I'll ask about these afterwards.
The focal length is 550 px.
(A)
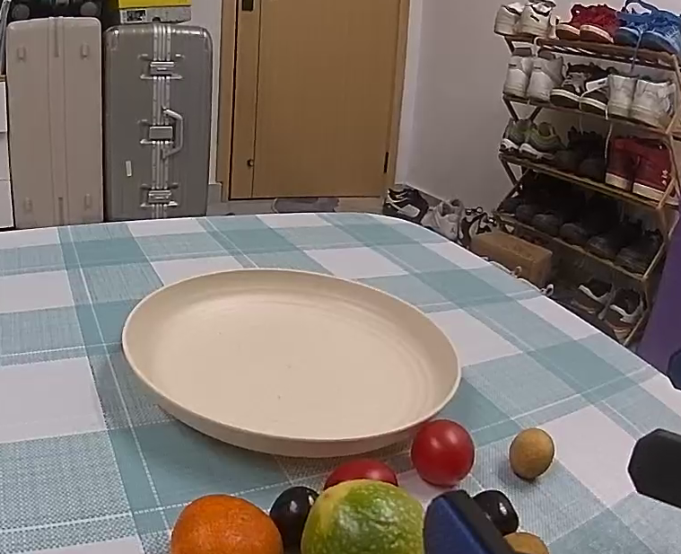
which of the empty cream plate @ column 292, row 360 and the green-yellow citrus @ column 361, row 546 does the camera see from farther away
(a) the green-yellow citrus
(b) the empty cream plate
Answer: b
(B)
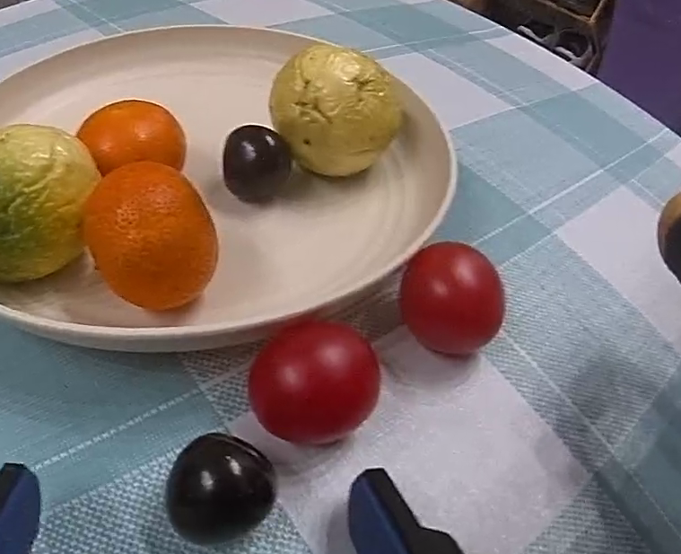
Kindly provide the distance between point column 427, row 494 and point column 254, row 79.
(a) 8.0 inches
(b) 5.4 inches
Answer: a
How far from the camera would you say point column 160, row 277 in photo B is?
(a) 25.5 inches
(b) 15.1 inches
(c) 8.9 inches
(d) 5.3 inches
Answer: d
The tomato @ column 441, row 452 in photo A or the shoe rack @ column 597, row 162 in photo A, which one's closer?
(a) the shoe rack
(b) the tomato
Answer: b
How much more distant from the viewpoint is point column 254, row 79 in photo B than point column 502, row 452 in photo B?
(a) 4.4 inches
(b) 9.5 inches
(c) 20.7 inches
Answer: a
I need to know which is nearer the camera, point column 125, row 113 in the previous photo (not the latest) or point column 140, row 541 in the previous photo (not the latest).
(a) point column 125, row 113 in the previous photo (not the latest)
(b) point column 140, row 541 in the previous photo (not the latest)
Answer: b
